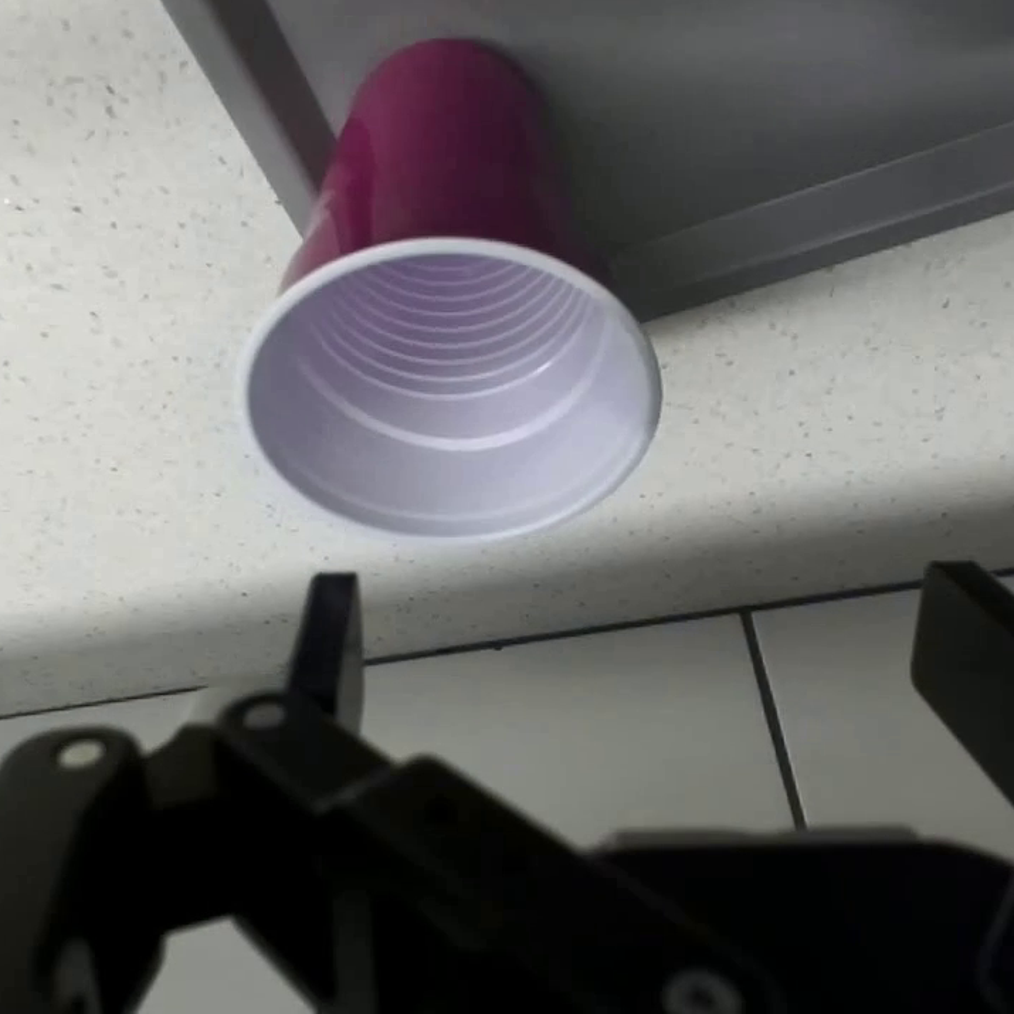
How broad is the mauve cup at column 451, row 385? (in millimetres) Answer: 78 millimetres, roughly.
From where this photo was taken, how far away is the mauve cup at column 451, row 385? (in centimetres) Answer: Roughly 27.7 centimetres.
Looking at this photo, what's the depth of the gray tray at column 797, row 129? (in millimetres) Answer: 311 millimetres.
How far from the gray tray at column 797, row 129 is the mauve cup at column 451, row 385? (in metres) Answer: About 0.135 metres, straight-line.
